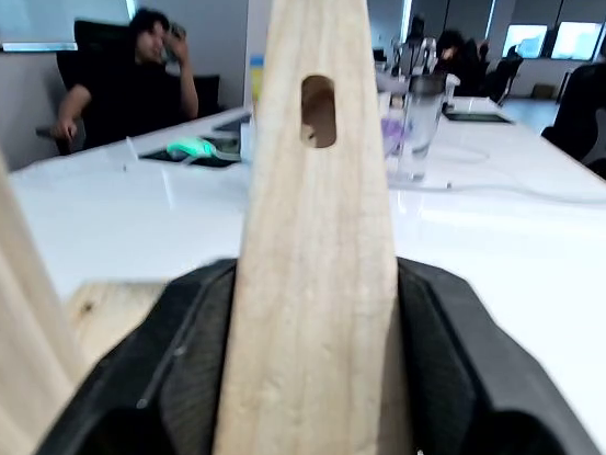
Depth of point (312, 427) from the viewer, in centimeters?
6.4 cm

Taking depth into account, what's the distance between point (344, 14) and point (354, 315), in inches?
3.9 in

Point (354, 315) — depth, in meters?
0.075 m

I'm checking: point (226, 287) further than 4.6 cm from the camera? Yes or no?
yes

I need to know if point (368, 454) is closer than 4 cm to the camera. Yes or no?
no

